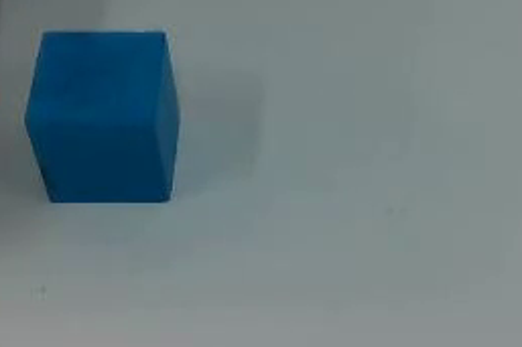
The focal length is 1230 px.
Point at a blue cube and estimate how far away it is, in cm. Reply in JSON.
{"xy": [104, 104], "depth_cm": 46.7}
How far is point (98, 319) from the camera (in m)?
0.47
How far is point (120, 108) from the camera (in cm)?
46.6
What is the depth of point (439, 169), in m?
0.51
